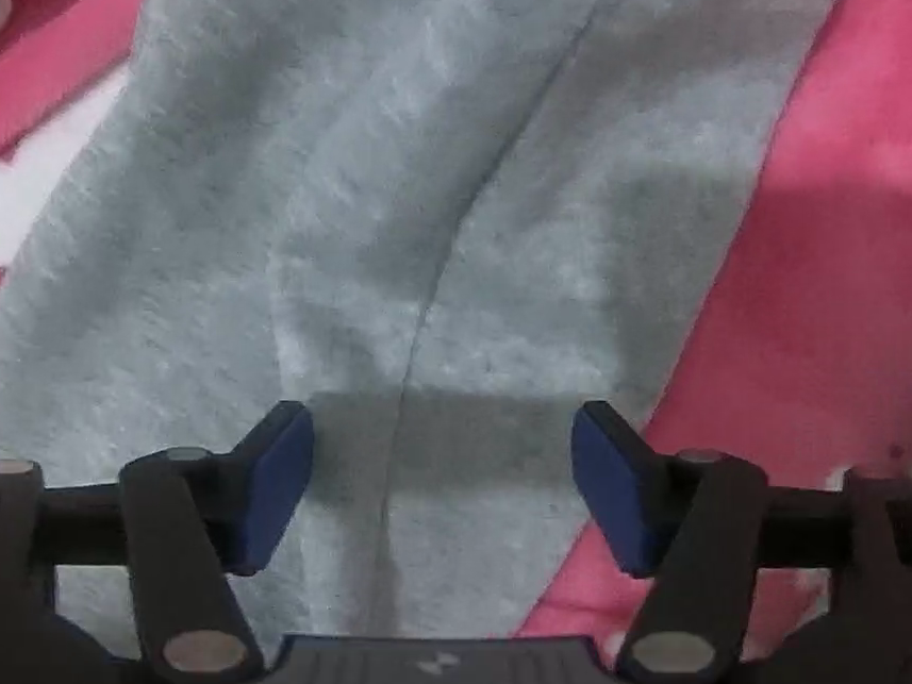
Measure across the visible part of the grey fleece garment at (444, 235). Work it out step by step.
True size ≈ 13.7 cm
Edges: (125, 90), (680, 343)
Size in pixels = √((680 − 125)² + (343 − 90)²) = 610 px
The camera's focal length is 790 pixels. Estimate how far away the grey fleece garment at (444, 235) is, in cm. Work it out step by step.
Depth = focal length × true size / size in pixels = 790 × 13.7 / 610 = 17.7 cm
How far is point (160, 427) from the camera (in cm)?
16.8
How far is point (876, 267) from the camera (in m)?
0.182
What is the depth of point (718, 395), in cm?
18.2
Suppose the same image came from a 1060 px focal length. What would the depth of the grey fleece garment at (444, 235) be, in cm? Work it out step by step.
Depth = focal length × true size / size in pixels = 1060 × 13.7 / 610 = 23.8 cm
